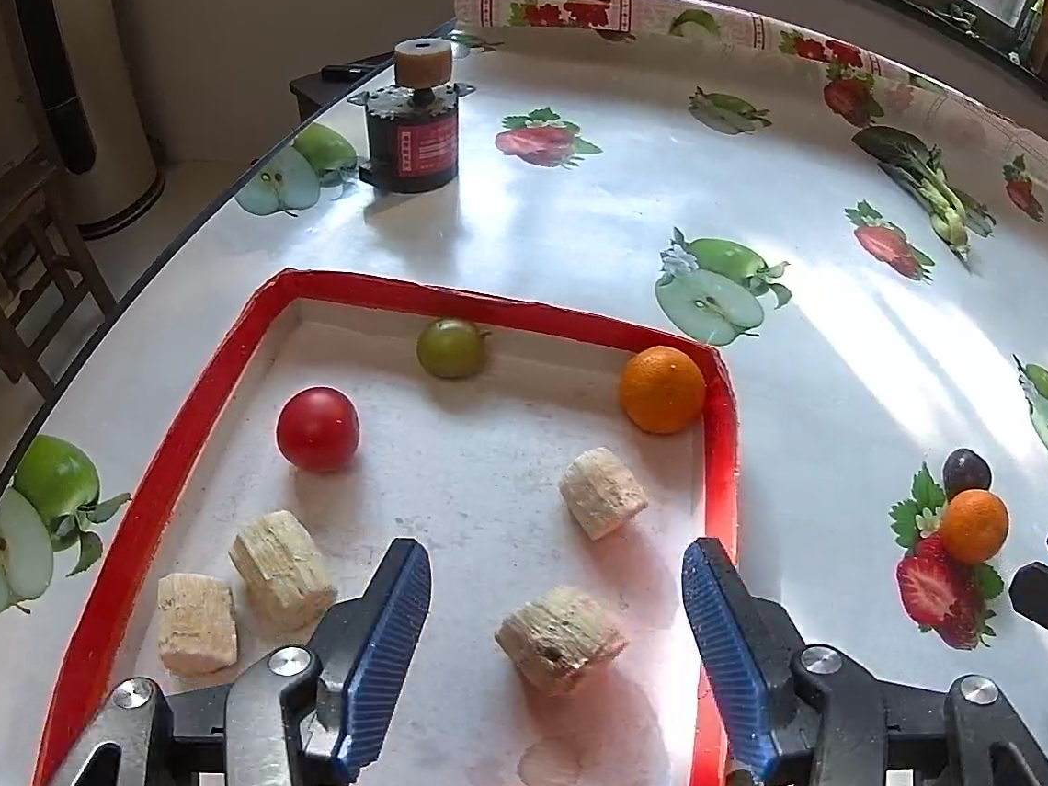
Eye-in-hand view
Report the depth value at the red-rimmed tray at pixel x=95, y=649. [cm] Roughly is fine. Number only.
13

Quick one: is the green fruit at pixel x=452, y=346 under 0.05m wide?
Yep

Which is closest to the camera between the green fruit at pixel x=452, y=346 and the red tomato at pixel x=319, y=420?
red tomato

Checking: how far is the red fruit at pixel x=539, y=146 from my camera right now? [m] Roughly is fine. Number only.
0.37

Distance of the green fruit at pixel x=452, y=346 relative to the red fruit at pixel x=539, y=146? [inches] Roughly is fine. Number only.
8

